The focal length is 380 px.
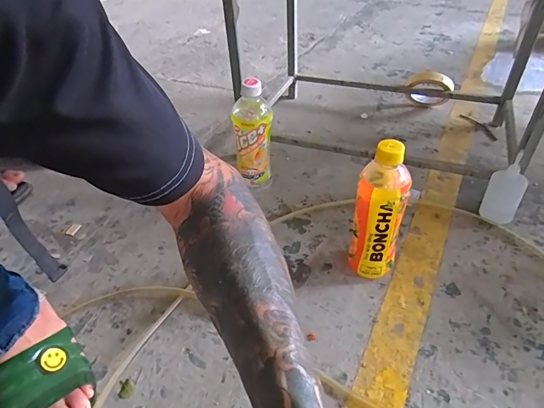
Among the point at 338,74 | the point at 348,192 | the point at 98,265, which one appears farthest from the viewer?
the point at 338,74

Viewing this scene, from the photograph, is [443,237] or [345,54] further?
[345,54]

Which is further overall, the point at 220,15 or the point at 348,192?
the point at 220,15

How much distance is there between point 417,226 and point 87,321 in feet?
1.692

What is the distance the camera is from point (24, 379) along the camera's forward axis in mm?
409

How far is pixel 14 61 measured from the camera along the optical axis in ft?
0.601

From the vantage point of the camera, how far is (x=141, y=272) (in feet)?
1.870

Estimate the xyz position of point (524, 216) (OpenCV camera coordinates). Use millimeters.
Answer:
(409, 21, 612)

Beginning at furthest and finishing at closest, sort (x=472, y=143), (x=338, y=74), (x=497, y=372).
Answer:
(x=338, y=74)
(x=472, y=143)
(x=497, y=372)

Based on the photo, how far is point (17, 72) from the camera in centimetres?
18.9

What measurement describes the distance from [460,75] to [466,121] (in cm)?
26.9

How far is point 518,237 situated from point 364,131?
0.370 metres

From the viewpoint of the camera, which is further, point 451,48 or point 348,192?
point 451,48

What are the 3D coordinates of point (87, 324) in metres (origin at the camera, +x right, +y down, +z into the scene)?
(-0.249, 0.163, 0.508)

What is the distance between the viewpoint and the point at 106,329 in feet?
1.651

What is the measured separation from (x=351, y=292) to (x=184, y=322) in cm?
23.1

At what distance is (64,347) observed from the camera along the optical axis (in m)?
0.446

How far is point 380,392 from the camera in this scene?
16.68 inches

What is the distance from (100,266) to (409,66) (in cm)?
88.8

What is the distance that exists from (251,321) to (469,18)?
4.789 ft

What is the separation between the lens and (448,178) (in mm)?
682

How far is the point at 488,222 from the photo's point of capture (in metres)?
0.603

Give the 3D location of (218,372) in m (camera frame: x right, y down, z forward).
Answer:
(-0.064, 0.201, 0.452)
